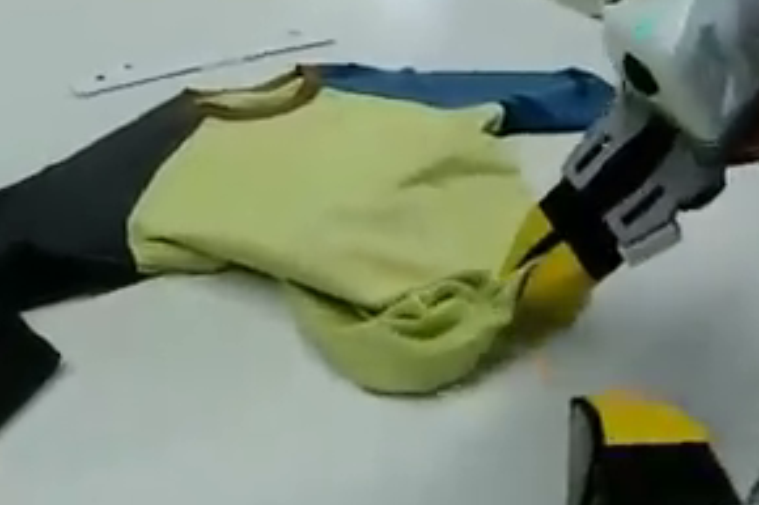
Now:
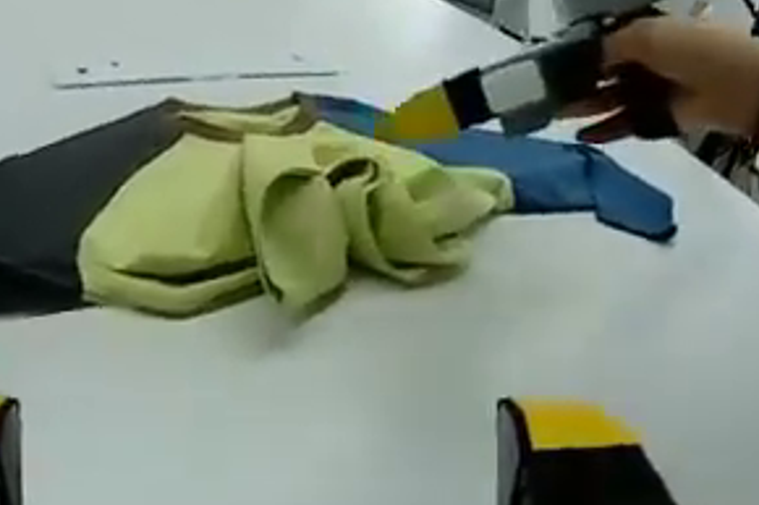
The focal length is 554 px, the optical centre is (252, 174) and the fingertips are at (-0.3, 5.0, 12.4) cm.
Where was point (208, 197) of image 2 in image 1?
[236, 170]
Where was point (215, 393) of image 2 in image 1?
[271, 342]
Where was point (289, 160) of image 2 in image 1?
[304, 128]
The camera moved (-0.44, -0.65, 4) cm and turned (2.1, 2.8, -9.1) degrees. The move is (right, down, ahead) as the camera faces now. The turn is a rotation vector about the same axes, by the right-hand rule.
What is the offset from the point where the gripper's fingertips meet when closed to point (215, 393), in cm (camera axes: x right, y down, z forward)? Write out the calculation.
In image 1: (271, 342)
Lens distortion: too large to triangulate
Estimated depth ≈ 23.3 cm
Right of the camera ≈ -1.7 cm
Down from the camera ≈ 9.8 cm
From the fingertips = (right, down, depth) - fingertips = (-1.7, 9.8, 23.3) - (-0.3, 5.0, 12.4) = (-1.4, 4.8, 10.9) cm
If I closed now, would that point be between the fingertips? no
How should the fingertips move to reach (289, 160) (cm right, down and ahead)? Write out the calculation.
In image 1: (304, 128)
Lens distortion: small
Without the rotation = (304, 128) rotated by (-2.1, -2.8, 9.1) degrees = (282, 155)
Parallax in x = 282 - 289 = -7 px, too small to triangulate
Estimated depth ≈ 30.3 cm
Right of the camera = (x - centre x) * depth / focal length = (289 - 252) * 30.3 / 554 = 2.0 cm
Down from the camera = (y - centre y) * depth / focal length = (160 - 174) * 30.3 / 554 = -0.8 cm
From the fingertips = (right, down, depth) - fingertips = (2.0, -0.8, 30.3) - (-0.3, 5.0, 12.4) = (2.3, -5.8, 17.9) cm
If I closed now, would that point be between the fingertips? no
